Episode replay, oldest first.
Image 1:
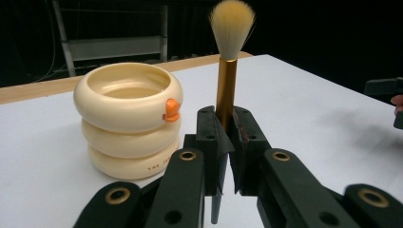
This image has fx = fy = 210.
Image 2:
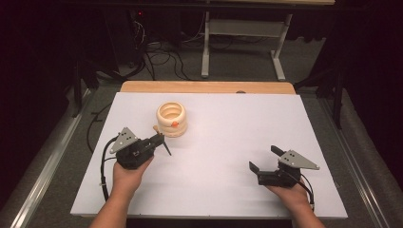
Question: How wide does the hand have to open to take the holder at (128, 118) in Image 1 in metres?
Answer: 0.096

